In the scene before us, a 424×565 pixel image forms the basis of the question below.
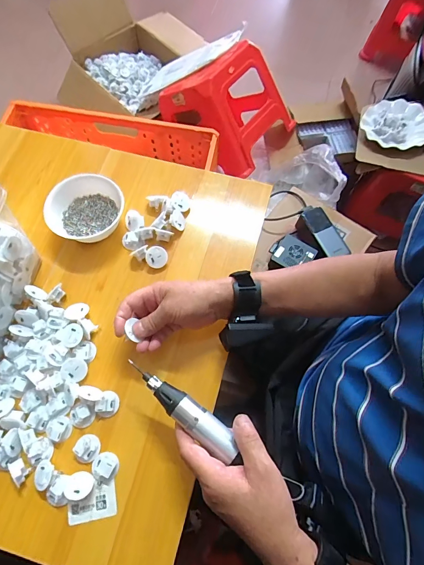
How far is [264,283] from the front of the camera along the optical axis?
419 mm

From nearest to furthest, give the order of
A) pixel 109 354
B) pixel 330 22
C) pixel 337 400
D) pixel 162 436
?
pixel 337 400 → pixel 162 436 → pixel 109 354 → pixel 330 22

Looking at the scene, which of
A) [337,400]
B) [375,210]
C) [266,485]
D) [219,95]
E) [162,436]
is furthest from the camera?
[375,210]

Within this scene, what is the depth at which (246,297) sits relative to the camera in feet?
1.340

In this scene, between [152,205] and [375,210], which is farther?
[375,210]

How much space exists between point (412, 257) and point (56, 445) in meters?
0.484

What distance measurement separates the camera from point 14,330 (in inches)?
17.51

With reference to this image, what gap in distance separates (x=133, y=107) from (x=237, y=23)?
29.40 inches

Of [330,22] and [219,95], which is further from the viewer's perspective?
[330,22]

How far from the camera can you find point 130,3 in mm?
1362

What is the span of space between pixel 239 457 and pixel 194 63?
1031 millimetres

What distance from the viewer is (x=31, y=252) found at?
47.1cm

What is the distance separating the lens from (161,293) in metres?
0.412

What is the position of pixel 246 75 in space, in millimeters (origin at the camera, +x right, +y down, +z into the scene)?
(95, -573, 915)

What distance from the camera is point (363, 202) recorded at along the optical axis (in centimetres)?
97.1

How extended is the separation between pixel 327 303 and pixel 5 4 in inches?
69.92

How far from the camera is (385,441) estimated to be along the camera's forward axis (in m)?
0.286

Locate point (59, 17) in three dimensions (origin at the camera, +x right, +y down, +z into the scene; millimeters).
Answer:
(-478, -829, 1043)

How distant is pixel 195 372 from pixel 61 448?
0.655 feet

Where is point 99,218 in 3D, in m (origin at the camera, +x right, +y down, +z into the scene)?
(-0.183, -0.104, 0.529)

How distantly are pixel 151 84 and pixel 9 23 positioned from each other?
0.802 meters

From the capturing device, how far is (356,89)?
1254 millimetres

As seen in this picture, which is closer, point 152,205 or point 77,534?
point 77,534
